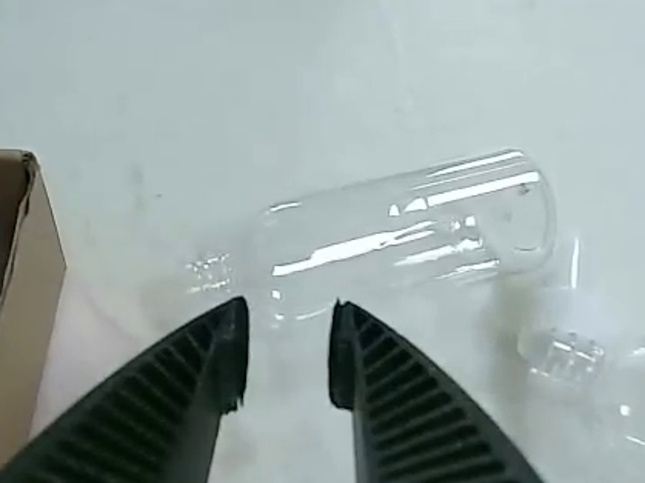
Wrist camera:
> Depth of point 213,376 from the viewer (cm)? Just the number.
12.1
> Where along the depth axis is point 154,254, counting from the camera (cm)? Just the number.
23.0
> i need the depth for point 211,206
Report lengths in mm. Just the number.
244
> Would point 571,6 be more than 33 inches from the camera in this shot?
no
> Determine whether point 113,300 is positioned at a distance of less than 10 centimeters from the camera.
no
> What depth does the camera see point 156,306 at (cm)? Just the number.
21.8
